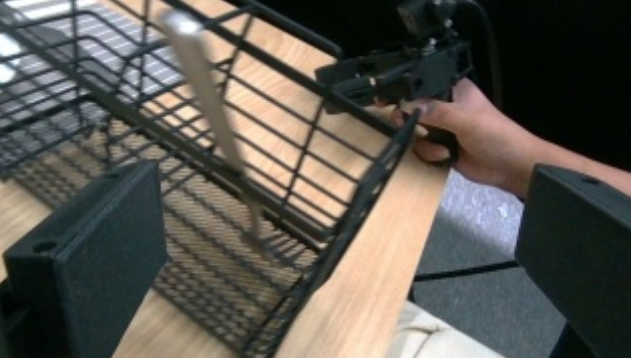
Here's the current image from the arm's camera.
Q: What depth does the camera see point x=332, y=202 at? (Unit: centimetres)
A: 34.3 centimetres
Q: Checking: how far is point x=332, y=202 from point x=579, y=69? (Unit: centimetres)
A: 100.0 centimetres
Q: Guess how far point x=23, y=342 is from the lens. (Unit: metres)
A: 0.059 metres
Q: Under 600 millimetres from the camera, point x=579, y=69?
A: no
